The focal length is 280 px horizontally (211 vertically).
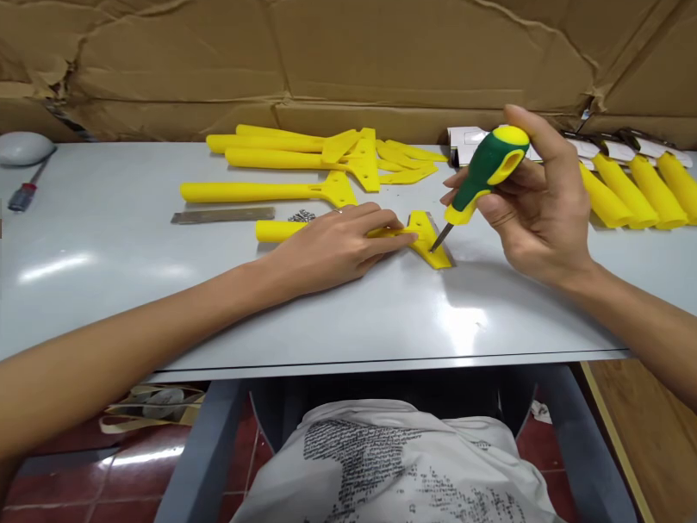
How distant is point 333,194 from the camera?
1.093 ft

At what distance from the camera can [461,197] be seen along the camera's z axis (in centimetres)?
19.4

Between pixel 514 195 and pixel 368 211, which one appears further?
pixel 368 211

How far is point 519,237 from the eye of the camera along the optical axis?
6.66 inches

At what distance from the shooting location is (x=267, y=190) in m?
0.343

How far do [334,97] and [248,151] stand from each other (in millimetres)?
144

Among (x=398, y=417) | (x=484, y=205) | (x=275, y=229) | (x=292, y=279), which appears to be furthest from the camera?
(x=398, y=417)

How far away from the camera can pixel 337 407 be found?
43.0 centimetres

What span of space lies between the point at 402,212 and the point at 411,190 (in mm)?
52

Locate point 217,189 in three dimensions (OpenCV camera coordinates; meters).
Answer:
(-0.141, -0.105, 0.345)

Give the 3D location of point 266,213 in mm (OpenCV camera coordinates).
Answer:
(-89, -71, 339)

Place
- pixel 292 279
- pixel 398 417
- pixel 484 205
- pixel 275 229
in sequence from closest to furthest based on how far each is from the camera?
pixel 484 205
pixel 292 279
pixel 275 229
pixel 398 417

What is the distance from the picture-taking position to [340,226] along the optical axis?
0.225 m

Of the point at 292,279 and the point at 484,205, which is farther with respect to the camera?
the point at 292,279

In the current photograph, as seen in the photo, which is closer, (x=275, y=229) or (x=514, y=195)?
(x=514, y=195)

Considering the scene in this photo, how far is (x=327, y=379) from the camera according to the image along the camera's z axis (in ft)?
1.629

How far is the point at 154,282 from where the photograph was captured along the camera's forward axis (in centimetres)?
31.4

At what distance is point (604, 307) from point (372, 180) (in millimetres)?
295

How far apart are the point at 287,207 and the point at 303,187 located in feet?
0.121

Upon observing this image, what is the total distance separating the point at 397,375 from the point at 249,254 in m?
0.352

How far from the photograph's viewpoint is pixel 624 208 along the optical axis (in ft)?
0.860

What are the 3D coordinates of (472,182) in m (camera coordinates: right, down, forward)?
(0.083, -0.071, 0.175)

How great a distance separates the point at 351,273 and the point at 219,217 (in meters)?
0.194
